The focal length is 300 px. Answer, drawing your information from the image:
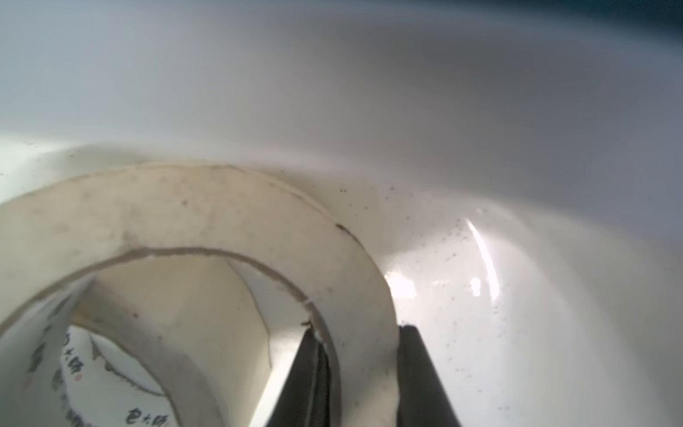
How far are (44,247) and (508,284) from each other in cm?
13.4

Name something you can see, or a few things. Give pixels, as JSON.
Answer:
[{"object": "ring", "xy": [200, 207]}]

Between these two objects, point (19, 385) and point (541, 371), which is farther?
point (541, 371)

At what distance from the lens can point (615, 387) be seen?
0.399 ft

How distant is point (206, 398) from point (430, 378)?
0.240 feet

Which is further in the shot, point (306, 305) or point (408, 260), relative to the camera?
point (408, 260)

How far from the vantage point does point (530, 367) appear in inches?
4.89

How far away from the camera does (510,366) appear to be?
125 mm

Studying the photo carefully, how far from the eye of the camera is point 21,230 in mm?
63

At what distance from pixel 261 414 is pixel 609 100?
0.167 metres

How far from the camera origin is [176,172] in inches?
2.52

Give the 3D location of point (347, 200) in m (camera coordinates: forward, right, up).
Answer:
(0.109, 0.002, 0.005)

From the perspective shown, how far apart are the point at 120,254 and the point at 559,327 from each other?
14.3cm

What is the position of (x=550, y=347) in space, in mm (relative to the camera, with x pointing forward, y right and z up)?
(119, 82, -48)

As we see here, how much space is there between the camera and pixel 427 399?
6.6cm

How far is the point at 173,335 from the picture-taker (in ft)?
0.317

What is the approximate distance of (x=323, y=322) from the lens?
7.5 centimetres
